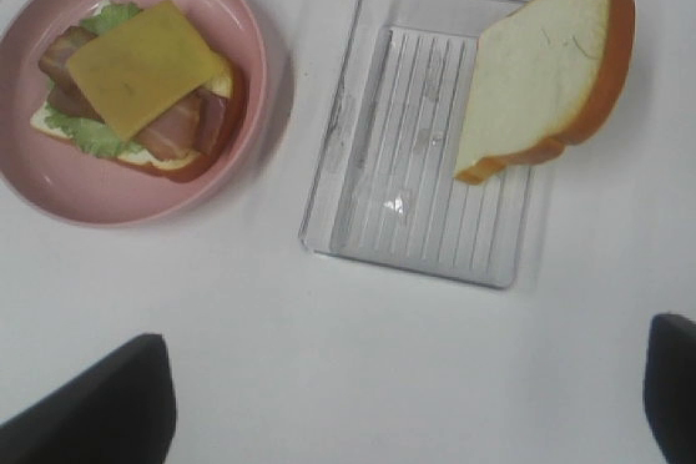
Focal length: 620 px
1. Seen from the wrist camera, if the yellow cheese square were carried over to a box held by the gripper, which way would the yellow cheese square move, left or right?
right
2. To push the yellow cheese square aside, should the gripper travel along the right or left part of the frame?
left
